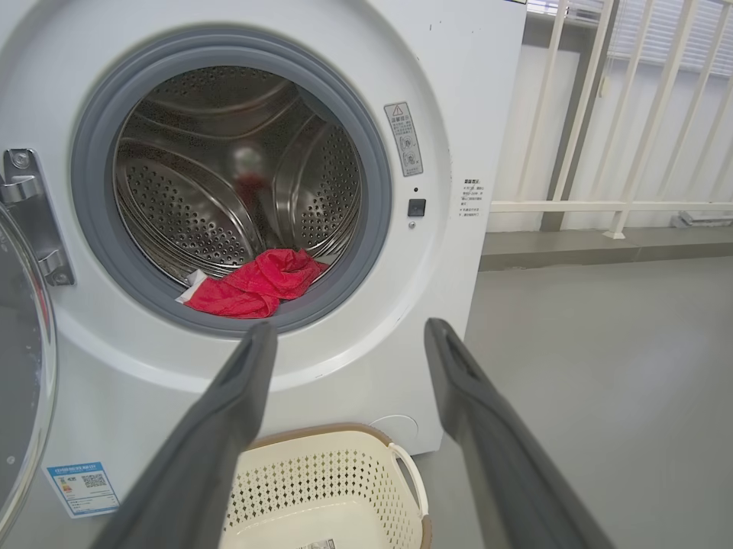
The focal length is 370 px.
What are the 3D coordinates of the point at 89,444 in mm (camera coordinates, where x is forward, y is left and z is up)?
(434, 339, -208)

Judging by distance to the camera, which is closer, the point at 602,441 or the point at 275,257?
the point at 275,257

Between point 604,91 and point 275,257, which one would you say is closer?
point 275,257

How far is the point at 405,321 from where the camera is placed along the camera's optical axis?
485 millimetres

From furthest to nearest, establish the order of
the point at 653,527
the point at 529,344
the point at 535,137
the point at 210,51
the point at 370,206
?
the point at 535,137
the point at 529,344
the point at 653,527
the point at 370,206
the point at 210,51

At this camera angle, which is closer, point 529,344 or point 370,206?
point 370,206

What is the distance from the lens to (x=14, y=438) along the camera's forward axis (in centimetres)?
24.4

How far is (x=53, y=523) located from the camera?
1.623 ft

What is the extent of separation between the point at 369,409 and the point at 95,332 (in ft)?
1.173

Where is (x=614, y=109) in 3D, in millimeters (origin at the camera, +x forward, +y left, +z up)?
(1473, -971, 648)

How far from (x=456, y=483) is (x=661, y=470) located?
1.230 feet

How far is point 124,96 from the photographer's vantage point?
32.5cm

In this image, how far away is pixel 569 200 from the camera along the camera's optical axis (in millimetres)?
1614

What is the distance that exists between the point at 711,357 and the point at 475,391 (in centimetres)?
124.8

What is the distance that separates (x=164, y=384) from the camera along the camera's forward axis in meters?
0.429

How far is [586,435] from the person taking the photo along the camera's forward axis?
69.9 centimetres

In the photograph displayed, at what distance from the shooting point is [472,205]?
0.443m

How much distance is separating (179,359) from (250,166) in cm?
39.7

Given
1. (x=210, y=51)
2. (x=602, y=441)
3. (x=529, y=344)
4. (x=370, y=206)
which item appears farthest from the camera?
(x=529, y=344)

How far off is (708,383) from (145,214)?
1.274 m

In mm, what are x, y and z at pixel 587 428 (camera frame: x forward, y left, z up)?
(714, -434, -304)

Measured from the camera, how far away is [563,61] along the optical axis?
1386 millimetres

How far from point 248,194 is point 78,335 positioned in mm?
402
